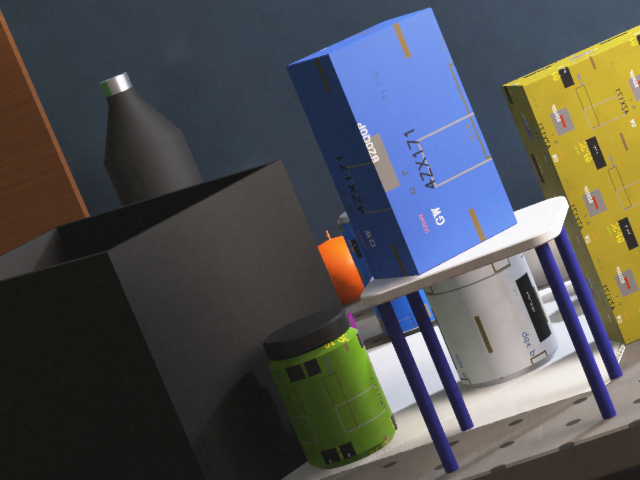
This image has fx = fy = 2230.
In this photo, of the box seen at (402, 145) and the spot at pixel (340, 281), the more distant one is the spot at pixel (340, 281).
The box seen at (402, 145) and the jar seen at (330, 389) are 0.23 m apart.
The distance from the camera to the jar seen at (330, 389) is 1.66 m.
